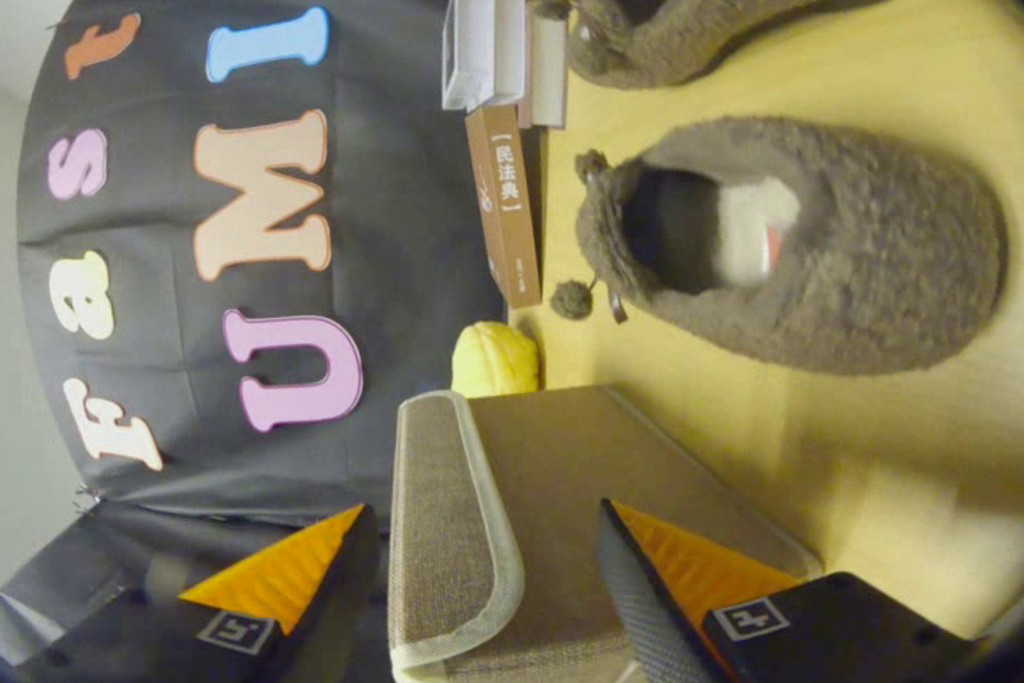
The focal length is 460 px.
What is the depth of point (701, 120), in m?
0.203
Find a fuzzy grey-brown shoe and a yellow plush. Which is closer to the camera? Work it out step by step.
Fuzzy grey-brown shoe: at (673, 25), depth ~ 13.1 cm
Yellow plush: at (493, 349), depth ~ 54.8 cm
Compare the depths: 13.1 < 54.8
Closer: fuzzy grey-brown shoe
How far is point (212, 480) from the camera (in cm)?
97.8
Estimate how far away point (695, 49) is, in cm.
14.8
